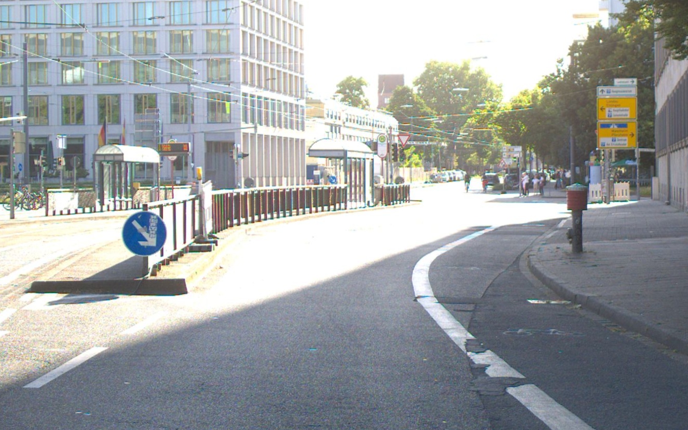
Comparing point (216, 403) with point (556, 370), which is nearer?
point (216, 403)

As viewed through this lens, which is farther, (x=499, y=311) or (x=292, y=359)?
(x=499, y=311)

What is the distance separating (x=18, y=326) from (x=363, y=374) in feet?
15.9

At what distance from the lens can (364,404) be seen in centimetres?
1242

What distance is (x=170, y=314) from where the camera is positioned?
19.5 meters

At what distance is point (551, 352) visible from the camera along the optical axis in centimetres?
1619

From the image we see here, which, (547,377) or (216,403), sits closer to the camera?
(216,403)

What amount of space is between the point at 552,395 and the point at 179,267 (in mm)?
12875

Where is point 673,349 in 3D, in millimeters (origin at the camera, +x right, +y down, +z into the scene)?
(3135, 1274, 16907)

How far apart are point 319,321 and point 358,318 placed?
23.5 inches

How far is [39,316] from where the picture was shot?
62.4 ft

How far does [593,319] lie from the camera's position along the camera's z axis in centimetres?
2042

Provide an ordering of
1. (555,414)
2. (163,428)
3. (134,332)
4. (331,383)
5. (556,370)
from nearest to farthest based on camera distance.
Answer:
(163,428) → (555,414) → (331,383) → (556,370) → (134,332)

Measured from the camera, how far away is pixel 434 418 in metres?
11.6

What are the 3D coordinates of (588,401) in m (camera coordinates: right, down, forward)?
(1.74, 1.32, 12.64)

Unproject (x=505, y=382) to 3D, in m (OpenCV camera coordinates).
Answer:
(1.25, 1.29, 13.85)

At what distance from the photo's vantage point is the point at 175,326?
18054mm

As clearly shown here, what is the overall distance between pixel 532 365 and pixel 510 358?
70 cm

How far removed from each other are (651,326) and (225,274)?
1007cm

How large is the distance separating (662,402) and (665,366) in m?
2.56

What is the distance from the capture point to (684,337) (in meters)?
17.0

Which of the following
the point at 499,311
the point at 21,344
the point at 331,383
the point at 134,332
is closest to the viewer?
the point at 331,383

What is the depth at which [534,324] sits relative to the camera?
19.4 metres
